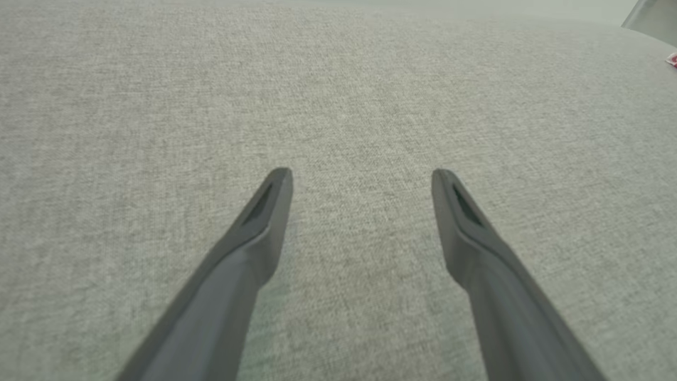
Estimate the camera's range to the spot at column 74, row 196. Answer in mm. Looks like 110 mm.
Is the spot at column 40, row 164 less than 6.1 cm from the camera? nope
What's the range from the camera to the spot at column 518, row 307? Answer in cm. Roughly 6.4 cm from the viewpoint.
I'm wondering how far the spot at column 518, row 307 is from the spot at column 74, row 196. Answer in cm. That's roughly 12.6 cm.
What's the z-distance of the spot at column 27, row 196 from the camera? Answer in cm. The camera is 10.7 cm from the spot at column 27, row 196.
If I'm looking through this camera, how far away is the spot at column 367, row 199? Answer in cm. Somewhere near 12.8 cm.
